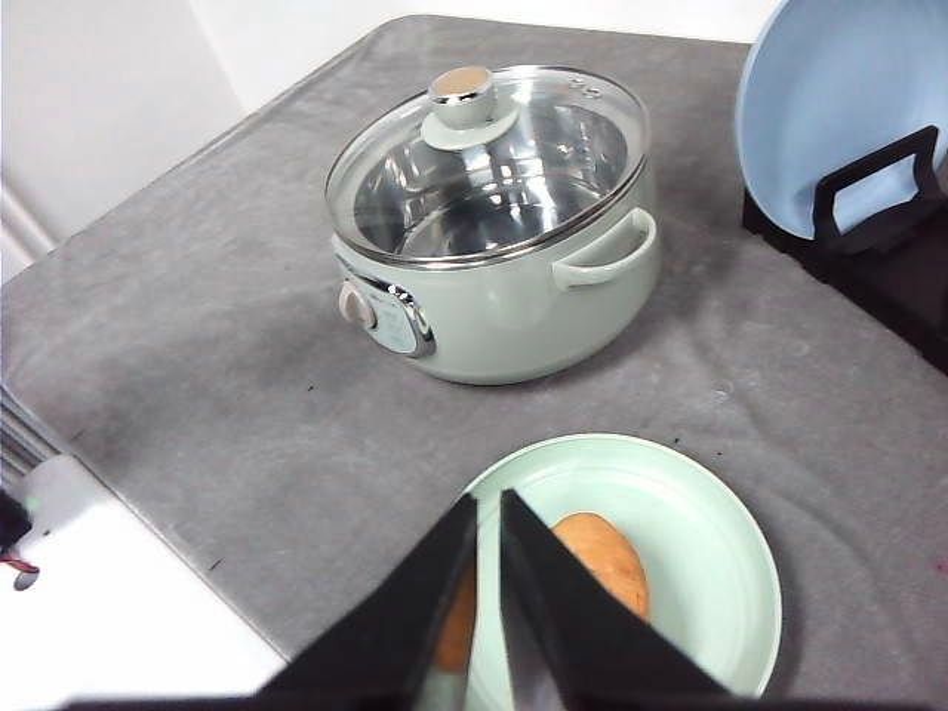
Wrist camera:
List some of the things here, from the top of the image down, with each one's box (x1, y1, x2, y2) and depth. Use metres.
1. light blue plate: [736, 0, 948, 238]; 0.497 m
2. glass pot lid: [326, 67, 649, 268]; 0.561 m
3. pale green electric pot: [326, 67, 661, 384]; 0.564 m
4. black dish rack: [742, 126, 948, 375]; 0.496 m
5. light green plate: [465, 434, 781, 711]; 0.383 m
6. orange-brown oval food: [553, 513, 650, 621]; 0.357 m

